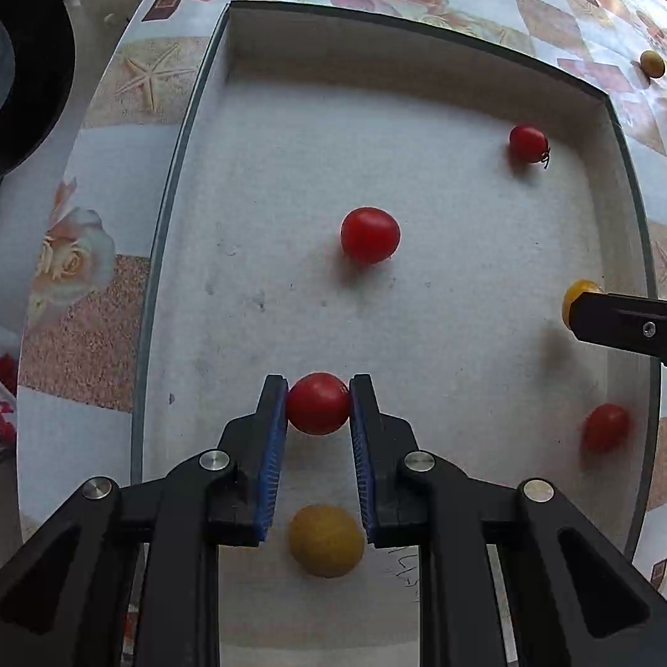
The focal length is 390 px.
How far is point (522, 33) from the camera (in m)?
0.203
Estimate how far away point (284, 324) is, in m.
0.144
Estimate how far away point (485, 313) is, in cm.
15.2
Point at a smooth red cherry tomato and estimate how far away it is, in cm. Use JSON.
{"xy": [318, 403], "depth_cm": 11.1}
